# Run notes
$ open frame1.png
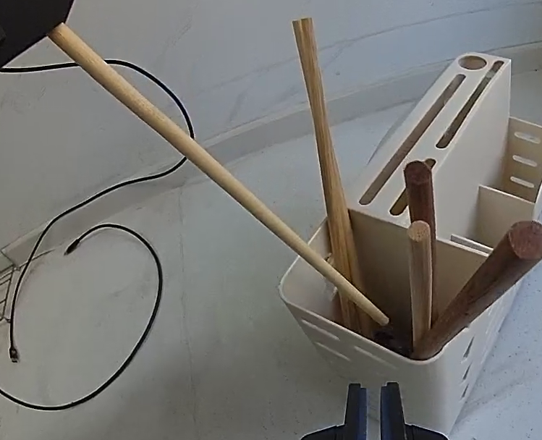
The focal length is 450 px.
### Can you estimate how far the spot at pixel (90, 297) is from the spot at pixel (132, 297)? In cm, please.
7.0 cm

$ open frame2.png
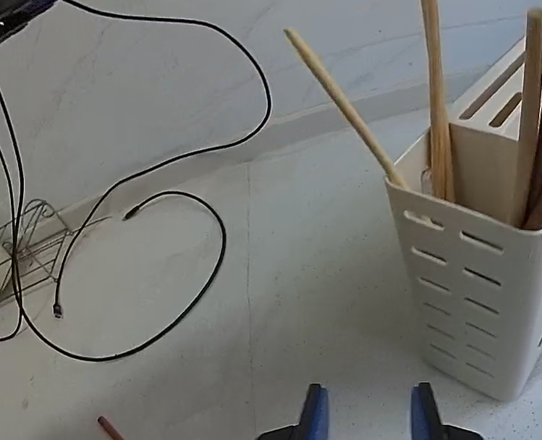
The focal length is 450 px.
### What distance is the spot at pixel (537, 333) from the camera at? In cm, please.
20.3 cm

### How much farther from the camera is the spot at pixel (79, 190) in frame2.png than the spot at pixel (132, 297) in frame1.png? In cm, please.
13.1 cm

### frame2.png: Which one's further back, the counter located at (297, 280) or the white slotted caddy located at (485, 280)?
the counter

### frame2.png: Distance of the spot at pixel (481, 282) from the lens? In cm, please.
18.2 cm

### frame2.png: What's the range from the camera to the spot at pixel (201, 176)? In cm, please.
58.3 cm

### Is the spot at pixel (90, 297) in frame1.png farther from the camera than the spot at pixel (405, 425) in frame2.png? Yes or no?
yes

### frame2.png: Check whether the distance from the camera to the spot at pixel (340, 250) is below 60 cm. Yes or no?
yes

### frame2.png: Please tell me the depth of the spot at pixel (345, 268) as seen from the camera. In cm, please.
38.4 cm

